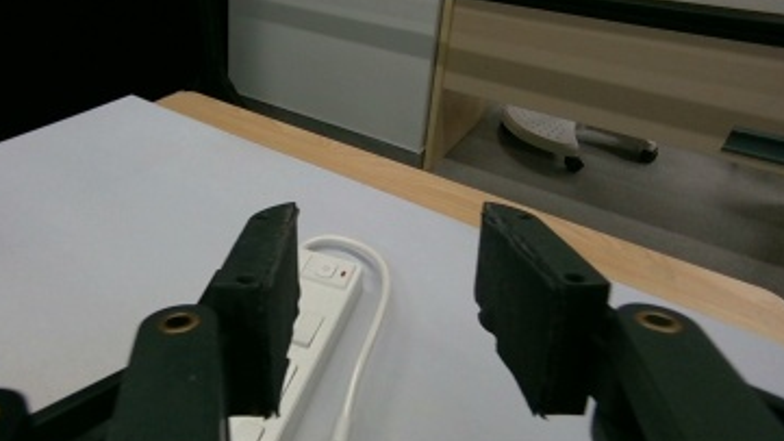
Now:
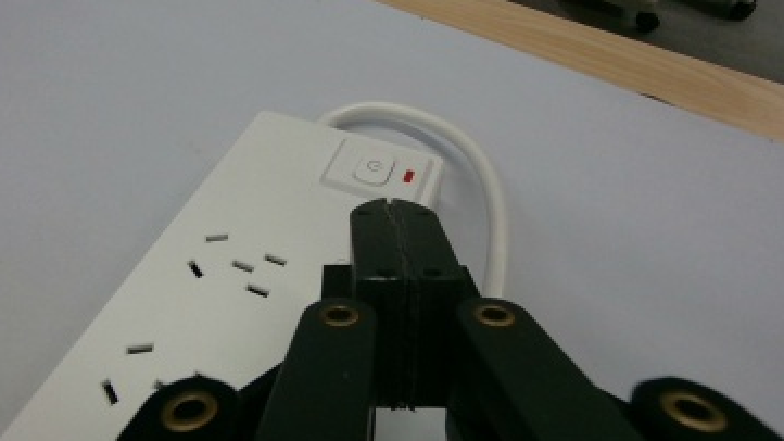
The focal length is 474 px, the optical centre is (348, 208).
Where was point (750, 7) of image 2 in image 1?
[653, 154]
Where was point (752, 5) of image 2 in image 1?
[654, 152]
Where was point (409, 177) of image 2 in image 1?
[343, 274]
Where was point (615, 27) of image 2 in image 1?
[548, 168]
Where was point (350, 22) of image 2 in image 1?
[319, 187]
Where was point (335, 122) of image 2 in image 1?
[308, 246]
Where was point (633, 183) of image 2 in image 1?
[469, 280]
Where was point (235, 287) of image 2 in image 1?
hidden
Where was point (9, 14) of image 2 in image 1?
[109, 178]
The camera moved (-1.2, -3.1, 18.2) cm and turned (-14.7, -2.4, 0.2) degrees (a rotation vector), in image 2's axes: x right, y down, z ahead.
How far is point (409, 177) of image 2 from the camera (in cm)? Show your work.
In image 1: (343, 274)
Lens distortion: small
Without the rotation = (343, 274) rotated by (14.7, 2.4, -0.2) degrees = (363, 152)
Parallax in x = 363 - 409 = -46 px
Pixels from centre = 363 - 348 = 15 px
Depth = (focal length * move right - pixels from centre * move ahead) / parallax = (474 * (-1.2) - 15 * 18.2) / (-46) = (-568.8 - 273) / (-46) = -841.8 / (-46) = 18.3 cm
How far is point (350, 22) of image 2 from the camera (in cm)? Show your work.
In image 1: (319, 187)
Lens distortion: small
Without the rotation = (319, 187) rotated by (14.7, 2.4, -0.2) degrees = (338, 61)
Parallax in y = 61 - 22 = 39 px
Pixels from centre = 61 - 208 = -147 px
Depth = (focal length * move down - pixels from centre * move ahead) / parallax = (474 * (-3.1) - (-147) * 18.2) / 39 = (-1469.4 - (-2675.4)) / 39 = 1206 / 39 = 30.9 cm
